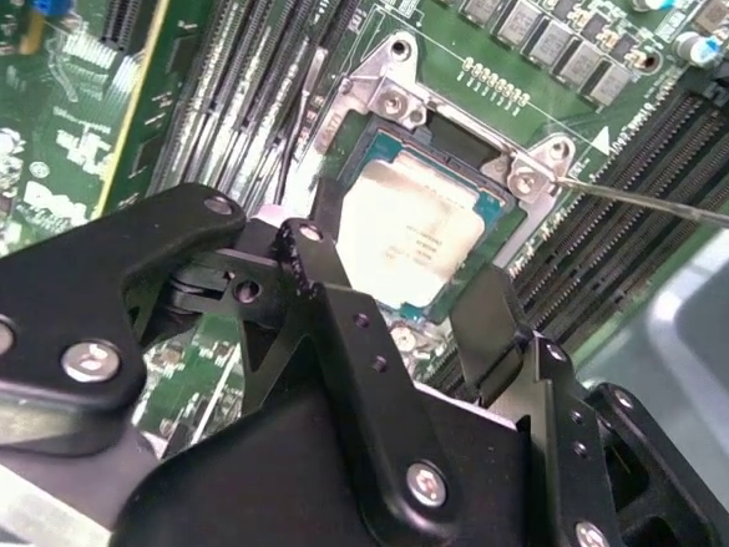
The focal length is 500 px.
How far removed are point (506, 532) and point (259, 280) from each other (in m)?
0.067

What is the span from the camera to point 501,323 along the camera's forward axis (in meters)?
0.132

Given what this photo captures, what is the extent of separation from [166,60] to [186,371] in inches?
4.95

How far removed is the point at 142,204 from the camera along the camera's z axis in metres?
0.095

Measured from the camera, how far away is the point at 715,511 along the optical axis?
0.090 m

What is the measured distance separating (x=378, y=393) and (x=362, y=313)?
0.019 metres

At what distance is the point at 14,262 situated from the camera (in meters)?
0.069

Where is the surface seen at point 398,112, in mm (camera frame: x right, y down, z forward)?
(10, -46, 140)

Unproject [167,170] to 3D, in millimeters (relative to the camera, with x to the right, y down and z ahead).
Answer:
(-62, -32, 155)

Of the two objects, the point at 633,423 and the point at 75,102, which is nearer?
the point at 633,423

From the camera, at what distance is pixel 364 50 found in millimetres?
136

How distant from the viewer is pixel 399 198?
151 millimetres

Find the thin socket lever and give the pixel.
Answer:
(664, 206)

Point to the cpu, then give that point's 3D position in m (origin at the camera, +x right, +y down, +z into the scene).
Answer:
(408, 229), at (0.014, -0.014, 0.156)

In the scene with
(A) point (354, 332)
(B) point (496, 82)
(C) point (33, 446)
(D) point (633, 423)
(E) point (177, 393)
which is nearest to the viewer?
(C) point (33, 446)

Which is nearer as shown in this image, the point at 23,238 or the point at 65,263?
the point at 65,263

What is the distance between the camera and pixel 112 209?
0.445 feet

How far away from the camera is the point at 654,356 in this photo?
0.536 feet

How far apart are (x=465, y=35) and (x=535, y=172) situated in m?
0.044
